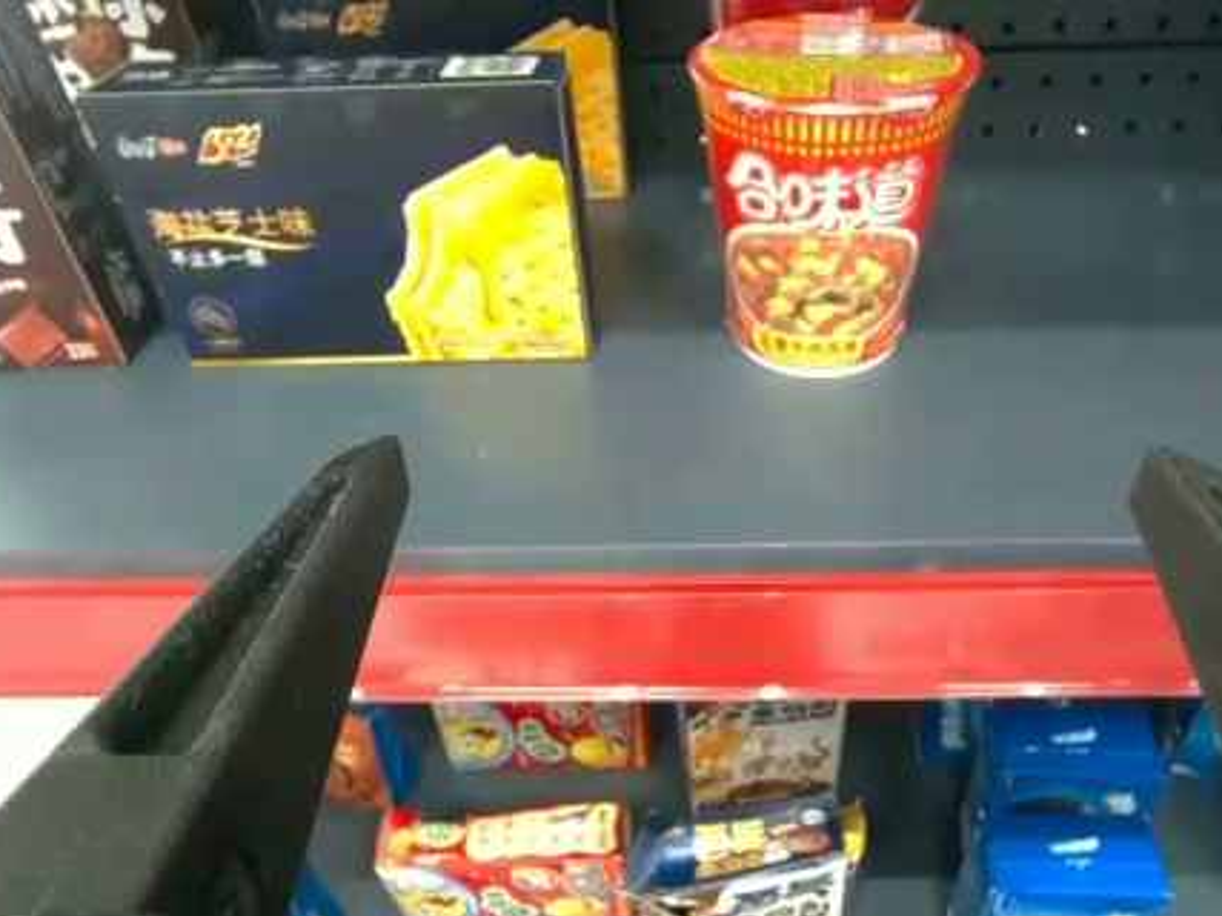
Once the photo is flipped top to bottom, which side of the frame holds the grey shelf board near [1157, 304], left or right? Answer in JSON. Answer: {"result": "right"}
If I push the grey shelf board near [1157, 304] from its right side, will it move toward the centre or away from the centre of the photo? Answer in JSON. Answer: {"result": "toward the centre"}
